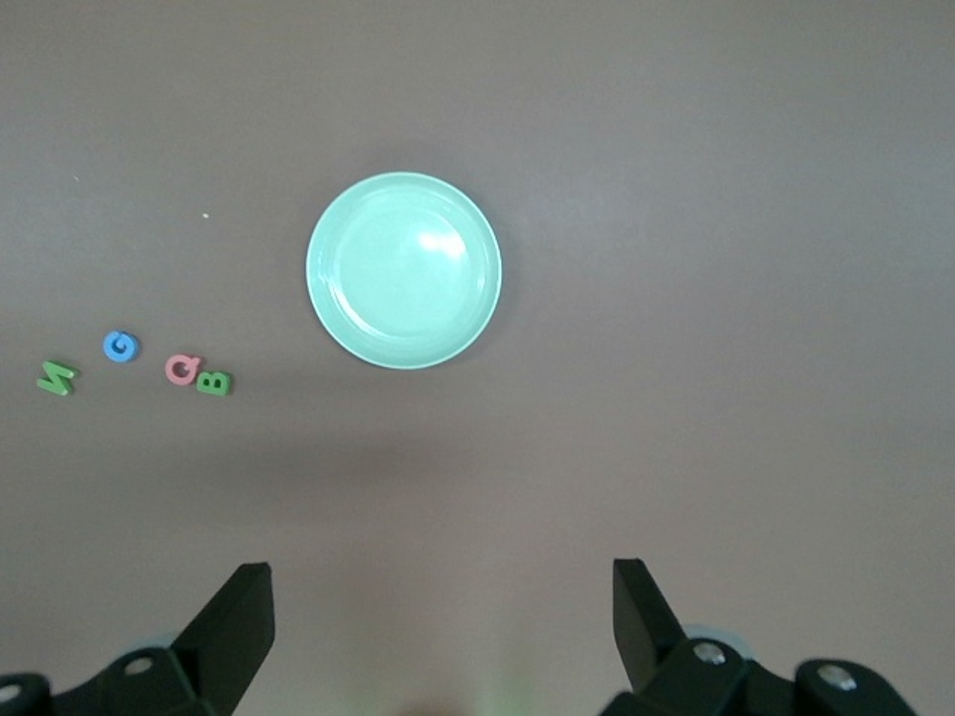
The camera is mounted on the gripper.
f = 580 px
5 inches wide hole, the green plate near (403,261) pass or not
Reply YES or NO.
NO

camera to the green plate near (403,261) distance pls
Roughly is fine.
Depth: 24 inches.

